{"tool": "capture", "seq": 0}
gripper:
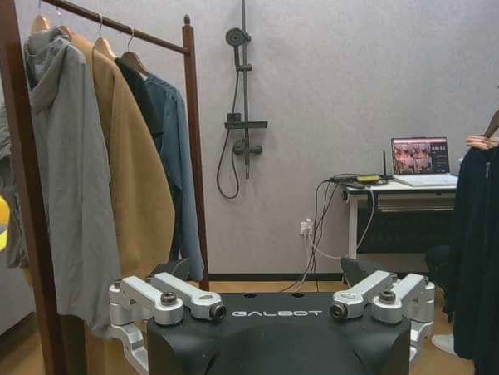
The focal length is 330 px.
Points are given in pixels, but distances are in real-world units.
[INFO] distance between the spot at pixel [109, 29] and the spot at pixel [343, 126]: 1.65 m.
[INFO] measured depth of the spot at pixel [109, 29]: 2.12 m.
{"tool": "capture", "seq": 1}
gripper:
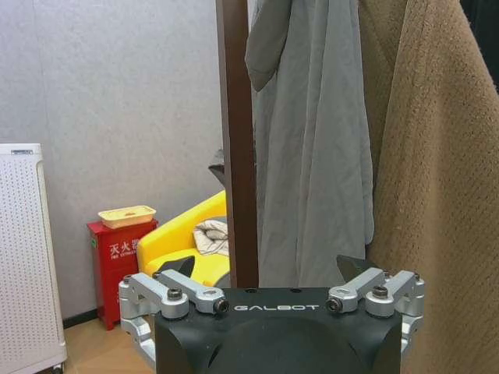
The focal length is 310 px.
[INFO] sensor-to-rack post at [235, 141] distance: 0.42 m.
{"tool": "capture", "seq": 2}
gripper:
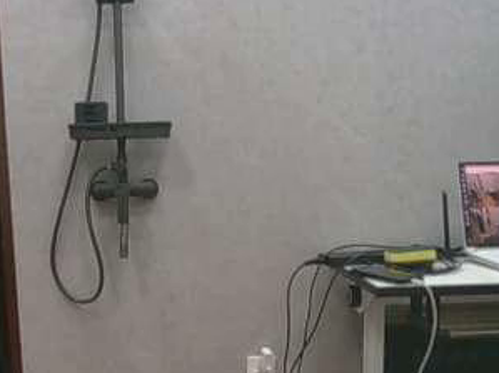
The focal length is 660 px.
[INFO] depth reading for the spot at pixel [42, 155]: 1.83 m.
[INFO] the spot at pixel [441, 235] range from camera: 2.00 m.
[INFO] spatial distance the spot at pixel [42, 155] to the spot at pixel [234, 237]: 0.60 m.
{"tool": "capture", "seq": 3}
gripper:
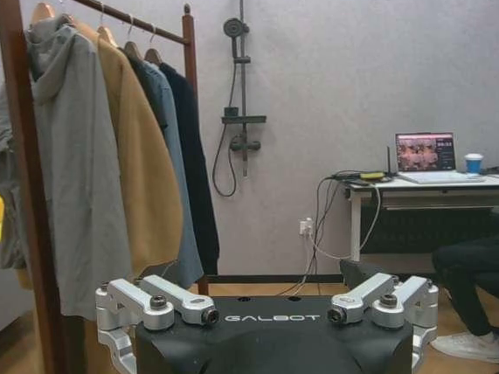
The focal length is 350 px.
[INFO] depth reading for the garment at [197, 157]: 1.04 m.
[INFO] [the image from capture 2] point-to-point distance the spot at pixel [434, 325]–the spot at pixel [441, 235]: 0.63 m.
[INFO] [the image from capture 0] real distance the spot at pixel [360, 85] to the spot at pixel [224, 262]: 1.51 m.
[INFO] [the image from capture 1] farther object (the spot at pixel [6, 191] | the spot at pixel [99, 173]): The spot at pixel [99, 173].
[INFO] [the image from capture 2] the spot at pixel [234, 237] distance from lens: 1.91 m.
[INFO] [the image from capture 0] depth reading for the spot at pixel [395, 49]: 2.05 m.
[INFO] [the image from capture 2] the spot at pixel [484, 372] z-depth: 1.82 m.
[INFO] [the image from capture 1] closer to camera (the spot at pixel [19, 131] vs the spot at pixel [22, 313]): The spot at pixel [22, 313].
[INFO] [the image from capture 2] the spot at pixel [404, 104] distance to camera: 1.97 m.
